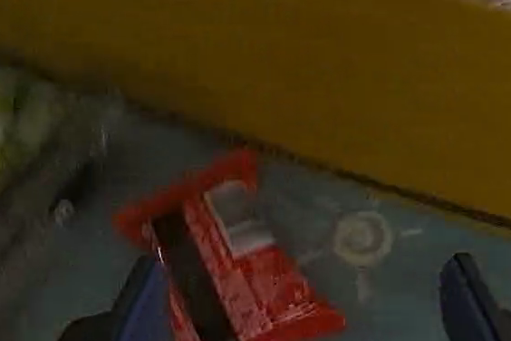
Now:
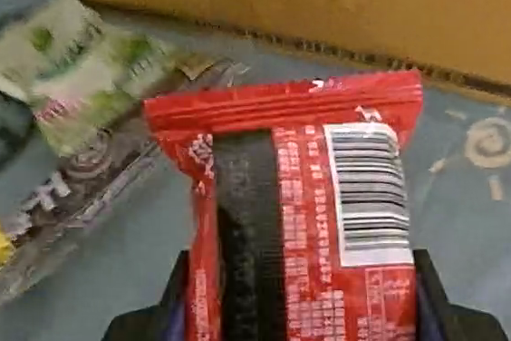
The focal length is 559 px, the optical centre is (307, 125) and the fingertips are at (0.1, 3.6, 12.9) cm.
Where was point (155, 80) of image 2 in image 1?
[44, 128]
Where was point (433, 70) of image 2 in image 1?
[307, 160]
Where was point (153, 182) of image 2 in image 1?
[42, 266]
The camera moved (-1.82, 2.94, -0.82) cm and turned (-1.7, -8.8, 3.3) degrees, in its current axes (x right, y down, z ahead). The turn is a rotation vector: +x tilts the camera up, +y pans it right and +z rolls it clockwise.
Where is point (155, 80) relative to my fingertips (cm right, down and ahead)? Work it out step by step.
In image 1: (44, 128)
Lens distortion: too large to triangulate
Depth ≈ 26.3 cm
Right of the camera ≈ -7.4 cm
Down from the camera ≈ -2.2 cm
From the fingertips = (right, down, depth) − fingertips = (-7.4, -2.2, 26.3) − (0.1, 3.6, 12.9) = (-7.5, -5.8, 13.4) cm
Between the fingers? no
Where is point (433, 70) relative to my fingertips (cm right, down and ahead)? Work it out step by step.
In image 1: (307, 160)
Lens distortion: small
With the camera's turn undone = (307, 160) rotated by (1.7, 8.8, -3.3) degrees = (395, 141)
Parallax in y = 141 − 70 = 71 px
Pixels from centre = 141 − 125 = 16 px
Depth = (focal length × move down − pixels from centre × move ahead) / parallax = (559 × 2.94 − 16 × (-0.82)) / 71 = (1643.46 − (-13.12)) / 71 = 1656.58 / 71 = 23.3 cm
Right of the camera = (x − centre x) × depth / focal length = (433 − 307) × 23.3 / 559 = 5.3 cm
Down from the camera = (y − centre y) × depth / focal length = (70 − 125) × 23.3 / 559 = -2.3 cm
From the fingertips = (right, down, depth) − fingertips = (5.3, -2.3, 23.3) − (0.1, 3.6, 12.9) = (5.2, -5.9, 10.4) cm
Between the fingers? no
